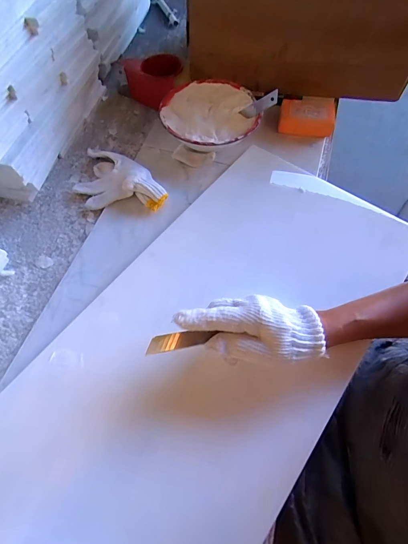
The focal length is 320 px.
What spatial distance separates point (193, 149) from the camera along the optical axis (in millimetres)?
532

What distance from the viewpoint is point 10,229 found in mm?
490

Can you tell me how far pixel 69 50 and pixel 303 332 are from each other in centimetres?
57.5

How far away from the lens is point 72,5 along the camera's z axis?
52.9 centimetres

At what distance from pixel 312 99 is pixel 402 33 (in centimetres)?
15.7

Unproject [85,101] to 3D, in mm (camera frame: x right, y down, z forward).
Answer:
(-219, -314, 587)

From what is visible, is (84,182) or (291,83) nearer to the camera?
(84,182)

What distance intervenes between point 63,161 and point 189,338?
42.1 centimetres

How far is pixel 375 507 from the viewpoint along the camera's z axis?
0.33 m

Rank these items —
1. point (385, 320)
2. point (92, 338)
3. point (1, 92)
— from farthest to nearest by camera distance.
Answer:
point (1, 92) → point (92, 338) → point (385, 320)

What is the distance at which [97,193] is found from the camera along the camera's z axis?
1.671ft

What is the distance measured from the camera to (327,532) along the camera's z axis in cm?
35.0

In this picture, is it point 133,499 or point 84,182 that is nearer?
point 133,499

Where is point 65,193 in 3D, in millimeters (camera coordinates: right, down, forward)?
(-229, -130, 525)

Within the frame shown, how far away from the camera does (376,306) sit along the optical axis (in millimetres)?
352

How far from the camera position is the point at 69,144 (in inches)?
22.27

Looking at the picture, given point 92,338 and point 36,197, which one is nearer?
point 92,338

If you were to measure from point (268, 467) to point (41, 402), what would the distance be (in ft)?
0.83

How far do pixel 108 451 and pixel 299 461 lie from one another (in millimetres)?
198

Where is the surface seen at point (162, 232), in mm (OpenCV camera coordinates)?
(-63, -58, 475)

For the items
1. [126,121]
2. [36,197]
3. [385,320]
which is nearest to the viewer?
[385,320]

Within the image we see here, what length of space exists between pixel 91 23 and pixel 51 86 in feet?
0.58

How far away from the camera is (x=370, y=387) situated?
0.41m
